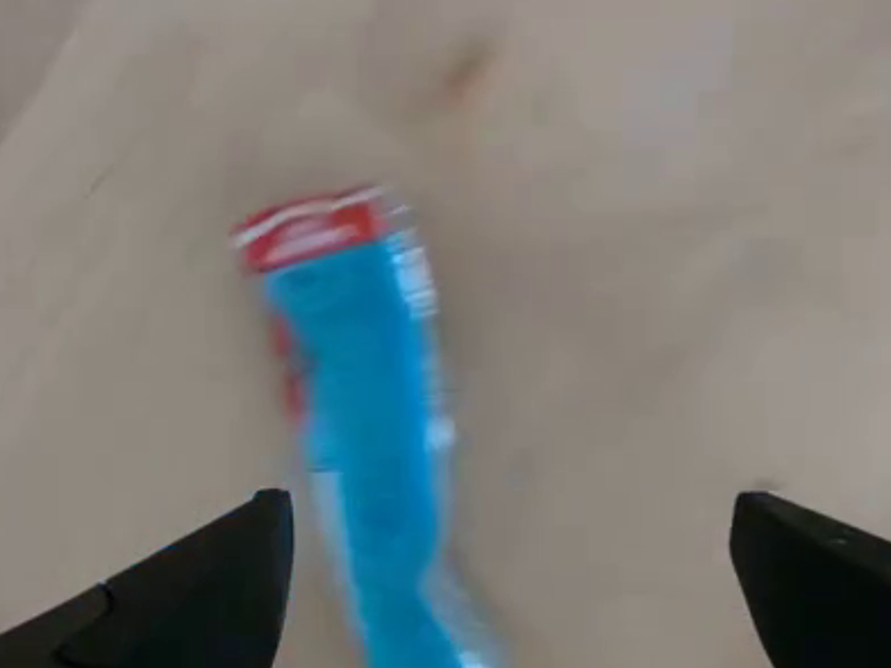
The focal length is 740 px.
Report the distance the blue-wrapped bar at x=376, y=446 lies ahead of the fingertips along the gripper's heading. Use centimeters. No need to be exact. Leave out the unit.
6
